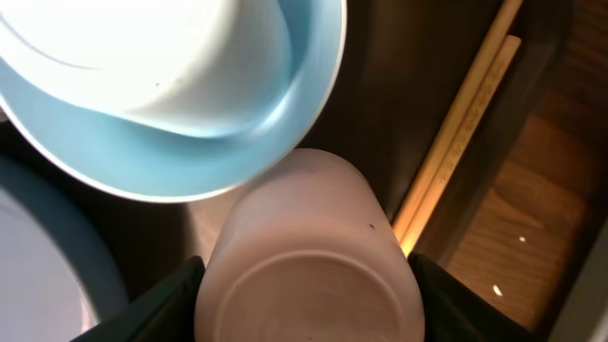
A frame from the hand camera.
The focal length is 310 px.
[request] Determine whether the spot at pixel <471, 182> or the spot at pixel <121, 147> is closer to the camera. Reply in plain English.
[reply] Comparing the spot at pixel <471, 182> and the spot at pixel <121, 147>, the smaller distance from the camera belongs to the spot at pixel <121, 147>.
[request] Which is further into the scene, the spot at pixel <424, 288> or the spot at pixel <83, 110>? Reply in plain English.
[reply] As for the spot at pixel <424, 288> and the spot at pixel <83, 110>, the farther away is the spot at pixel <83, 110>.
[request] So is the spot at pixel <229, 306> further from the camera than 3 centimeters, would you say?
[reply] Yes
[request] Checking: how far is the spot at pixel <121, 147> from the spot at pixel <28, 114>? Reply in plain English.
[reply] The spot at pixel <28, 114> lies at a distance from the spot at pixel <121, 147> of about 2.9 centimeters.
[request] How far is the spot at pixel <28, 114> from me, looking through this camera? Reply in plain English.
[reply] The depth of the spot at pixel <28, 114> is 10.2 centimeters.
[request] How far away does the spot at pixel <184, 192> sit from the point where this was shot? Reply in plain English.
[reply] The estimated depth of the spot at pixel <184, 192> from the camera is 10.9 centimeters.
